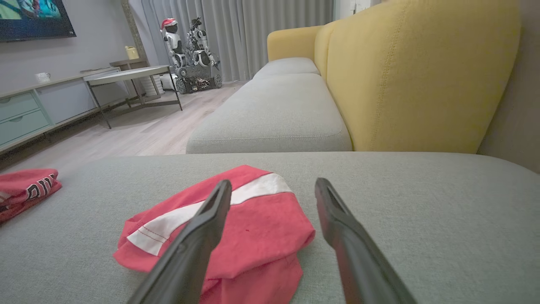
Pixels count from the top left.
estimated 3D distance, point (136, 264) to point (313, 47) (millimeters): 2893
range to point (419, 47) (millimeters): 434
point (313, 47) camera depth (millimeters): 2522
nearer to lens (point (142, 140) / point (136, 264)): point (136, 264)
point (55, 146) depth (millimeters): 1790
depth at point (460, 285) (millimeters): 197
measured depth of point (317, 109) (millimeters): 776
est. distance point (142, 140) to point (317, 109) (millimeters): 1511
